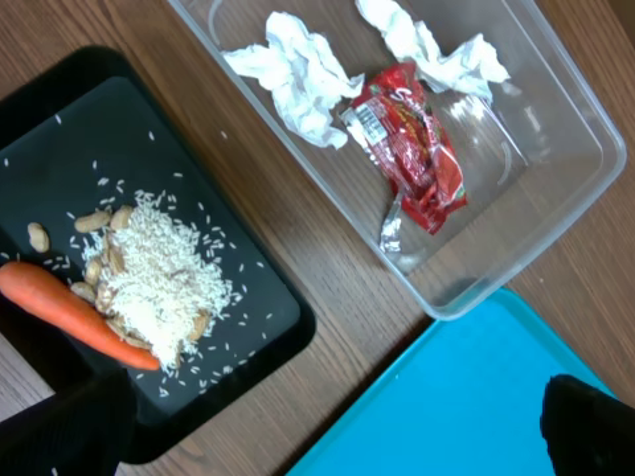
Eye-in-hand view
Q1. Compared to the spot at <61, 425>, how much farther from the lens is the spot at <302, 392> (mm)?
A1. 307

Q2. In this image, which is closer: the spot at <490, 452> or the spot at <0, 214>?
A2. spot at <0, 214>

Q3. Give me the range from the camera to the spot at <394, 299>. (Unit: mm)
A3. 383

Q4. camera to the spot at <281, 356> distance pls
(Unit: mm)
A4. 354

